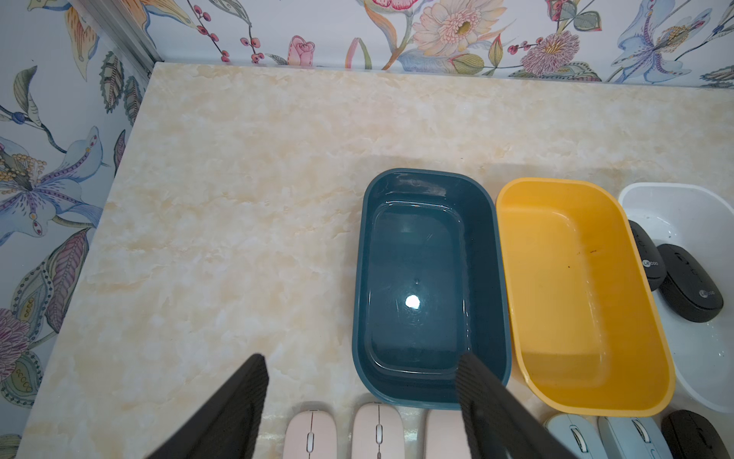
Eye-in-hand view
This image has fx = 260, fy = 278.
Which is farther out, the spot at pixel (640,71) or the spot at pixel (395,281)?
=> the spot at pixel (640,71)
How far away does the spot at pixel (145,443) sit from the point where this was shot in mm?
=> 277 mm
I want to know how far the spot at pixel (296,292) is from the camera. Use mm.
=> 336 mm
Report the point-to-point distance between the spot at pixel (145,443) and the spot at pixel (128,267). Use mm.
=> 192 mm
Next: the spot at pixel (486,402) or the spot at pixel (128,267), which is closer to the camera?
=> the spot at pixel (486,402)
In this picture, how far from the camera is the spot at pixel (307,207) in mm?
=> 376 mm
